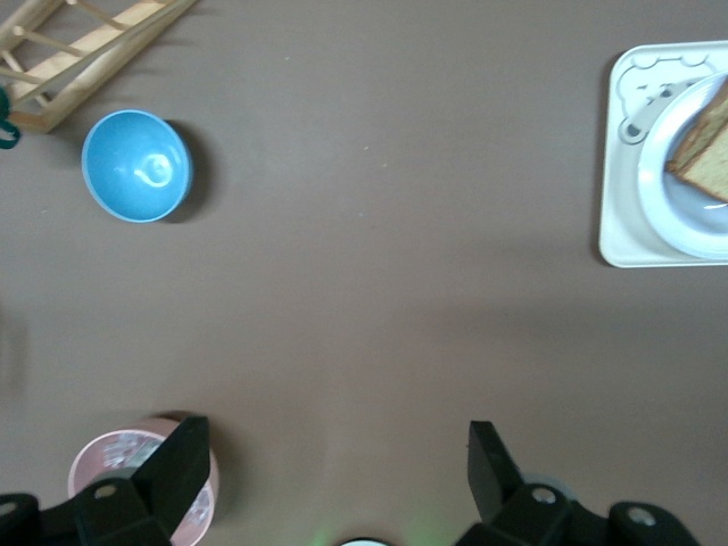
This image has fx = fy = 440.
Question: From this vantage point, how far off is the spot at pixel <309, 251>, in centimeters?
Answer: 60.0 centimetres

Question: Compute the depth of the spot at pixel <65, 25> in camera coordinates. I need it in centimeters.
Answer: 56.7 centimetres

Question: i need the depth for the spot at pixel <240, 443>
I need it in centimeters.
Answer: 66.3 centimetres

